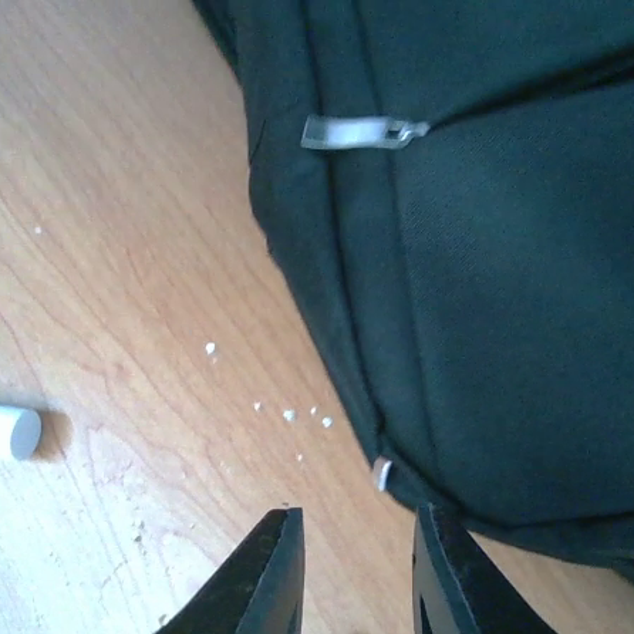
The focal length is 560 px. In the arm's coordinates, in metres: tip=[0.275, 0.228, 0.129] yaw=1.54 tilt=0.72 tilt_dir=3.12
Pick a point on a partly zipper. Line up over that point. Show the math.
Partly zipper: at (327, 134)
Going straight down, the gripper lands at: (360, 515)
Error right in the picture ≈ -0.010 m
Error up in the picture ≈ 0.106 m
Picture right, in the arm's axes = (cos(yaw), sin(yaw)) = (cos(1.54), sin(1.54)) = (0.031, 1.000)
Picture up, in the arm's axes = (-sin(yaw), cos(yaw)) = (-1.000, 0.031)
Move = error right * picture right + error up * picture up = -0.010 * (0.031, 1.000) + 0.106 * (-1.000, 0.031) = (-0.106, -0.007) m
Goal = tip + move = (0.275, 0.228) + (-0.106, -0.007) = (0.169, 0.221) m
Distance to move = sqrt((-0.106)^2 + (-0.007)^2) = 0.106 m
Lined up to begin with (within 0.02 m)? 0.106 >= 0.02, so no
